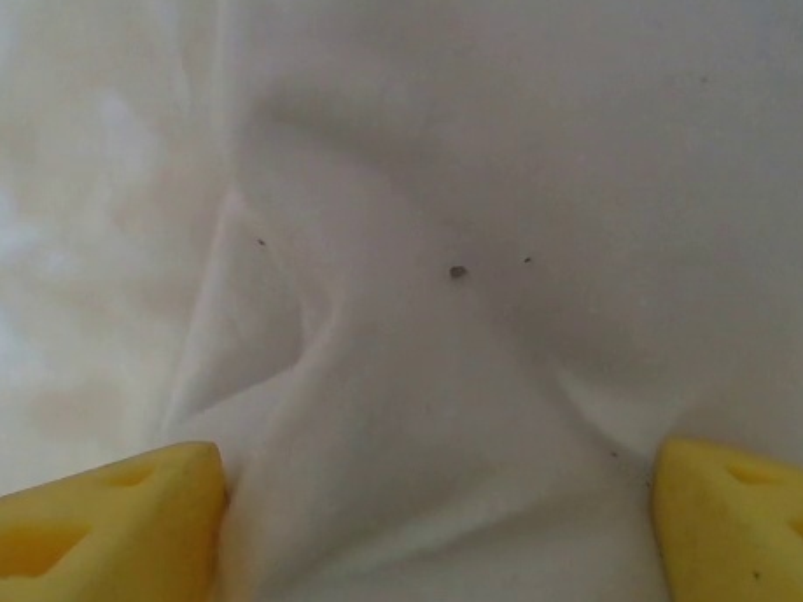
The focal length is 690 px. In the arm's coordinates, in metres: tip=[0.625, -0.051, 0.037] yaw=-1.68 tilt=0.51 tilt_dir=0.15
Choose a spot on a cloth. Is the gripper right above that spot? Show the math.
Cloth: pixel (606, 126)
Where the gripper would land: (446, 457)
Error right in the image ≈ 0.025 m
Error up in the image ≈ 0.051 m
Image right, in the arm's axes = (cos(yaw), sin(yaw)) = (cos(-1.68), sin(-1.68)) = (-0.109, -0.994)
Image up, in the arm's axes = (-sin(yaw), cos(yaw)) = (0.994, -0.109)
Move = error right × image right + error up × image up = 0.025 × (-0.109, -0.994) + 0.051 × (0.994, -0.109) = (0.048, -0.030) m
Goal = tip + move = (0.625, -0.051) + (0.048, -0.030) = (0.673, -0.081) m
Length of the move = √(0.048² + (-0.030)²) = 0.057 m
Lined up (within 0.02 m)? 0.057 ≥ 0.02, so no
